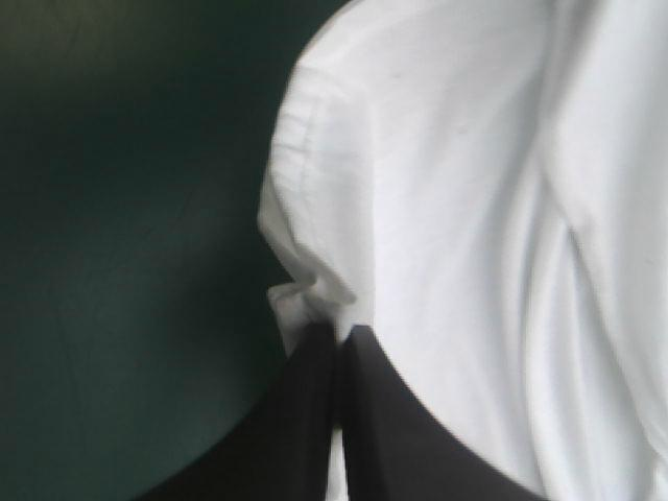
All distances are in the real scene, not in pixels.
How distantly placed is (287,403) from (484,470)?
0.032m

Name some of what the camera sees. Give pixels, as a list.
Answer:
- tabletop (104, 209)
- T-shirt (450, 209)

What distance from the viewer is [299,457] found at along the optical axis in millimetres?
69

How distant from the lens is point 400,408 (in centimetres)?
8.3

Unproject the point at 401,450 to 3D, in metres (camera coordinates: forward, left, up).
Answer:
(0.071, -0.009, -0.031)

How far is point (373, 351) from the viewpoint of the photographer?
0.335ft

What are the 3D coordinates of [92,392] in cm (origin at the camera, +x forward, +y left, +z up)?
(27.3, 12.6, -8.7)

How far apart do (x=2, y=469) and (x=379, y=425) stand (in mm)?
269

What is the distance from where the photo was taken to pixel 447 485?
6.2 cm

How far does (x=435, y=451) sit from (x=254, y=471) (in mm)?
25

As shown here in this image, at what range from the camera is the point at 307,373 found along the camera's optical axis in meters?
0.095

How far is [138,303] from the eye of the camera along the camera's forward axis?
0.277 meters

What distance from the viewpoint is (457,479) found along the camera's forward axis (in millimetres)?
64

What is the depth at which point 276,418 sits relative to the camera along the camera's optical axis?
3.15 inches
